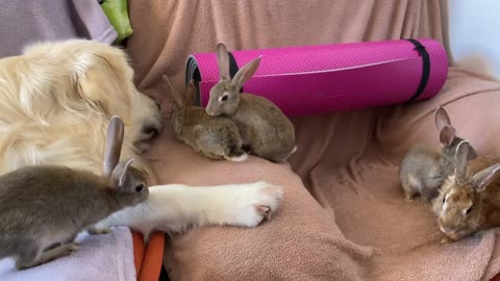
[INFO] the rolled yoga mat located at (332, 74) estimated length: 0.6m
[INFO] lens-to-baby bunny located at (251, 112) distance: 1.5m
[INFO] object length the baby bunny located at (251, 112): 0.3m
[INFO] the black strap located at (424, 69) distance from viewpoint: 1.7m
[INFO] the rolled yoga mat located at (332, 74) distance to camera: 1.6m
